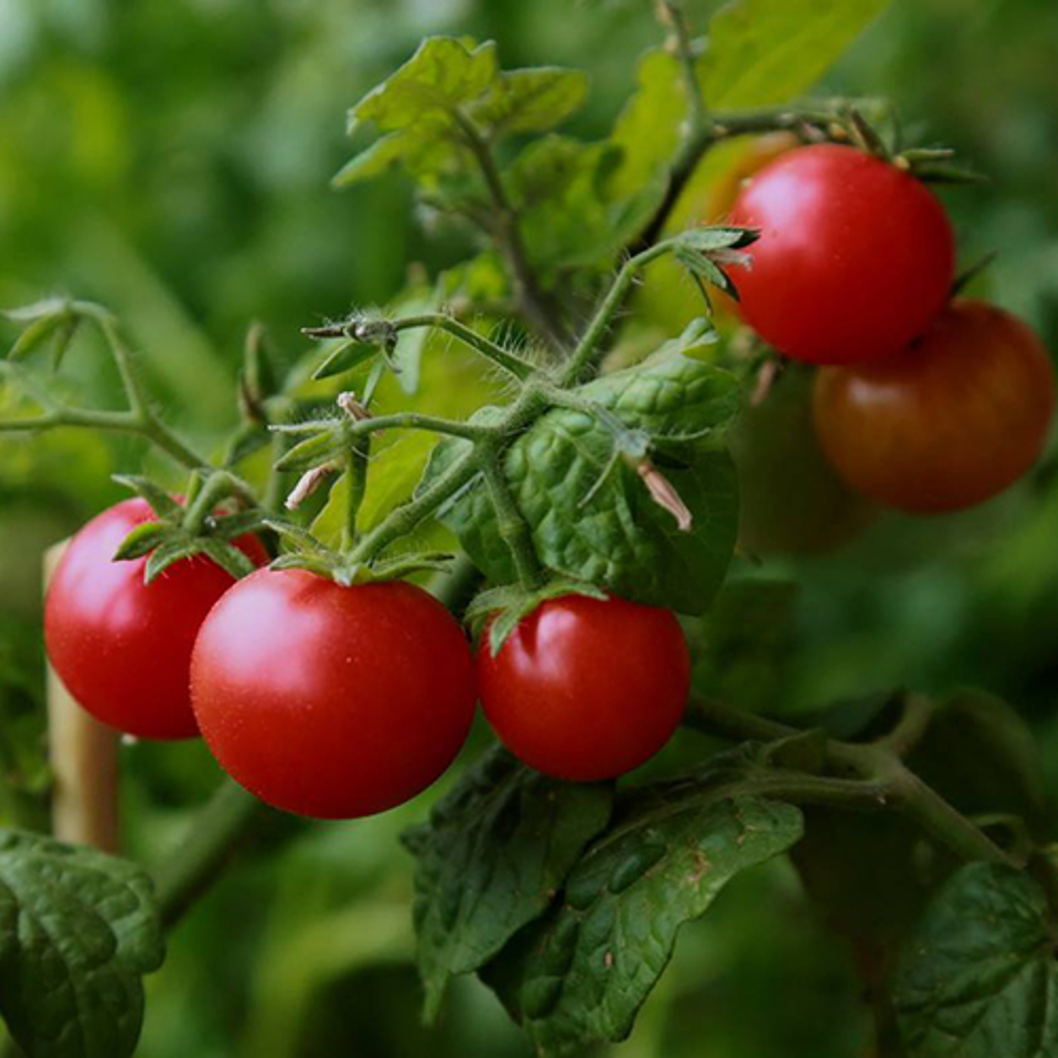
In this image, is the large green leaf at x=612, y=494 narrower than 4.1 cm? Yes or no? yes
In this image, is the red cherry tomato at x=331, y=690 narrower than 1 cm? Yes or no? no
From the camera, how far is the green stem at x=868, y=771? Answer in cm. 27.3 cm
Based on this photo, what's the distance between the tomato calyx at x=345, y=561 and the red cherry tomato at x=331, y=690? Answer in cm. 1.3 cm
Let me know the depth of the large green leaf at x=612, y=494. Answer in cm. 24.1 cm
